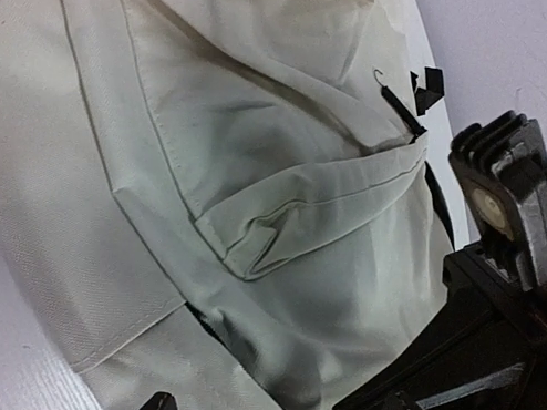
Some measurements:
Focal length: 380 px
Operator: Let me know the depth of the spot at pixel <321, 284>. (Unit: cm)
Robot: Roughly 19.6 centimeters.
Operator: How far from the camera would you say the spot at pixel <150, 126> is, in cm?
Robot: Roughly 15.3 centimeters.
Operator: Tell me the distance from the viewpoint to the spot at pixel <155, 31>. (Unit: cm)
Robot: Roughly 15.3 centimeters.
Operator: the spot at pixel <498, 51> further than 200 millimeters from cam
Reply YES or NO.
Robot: YES.
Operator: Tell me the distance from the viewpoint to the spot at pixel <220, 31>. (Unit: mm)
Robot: Roughly 178 millimeters.
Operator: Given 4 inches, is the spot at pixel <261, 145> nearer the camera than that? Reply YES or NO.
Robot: NO.
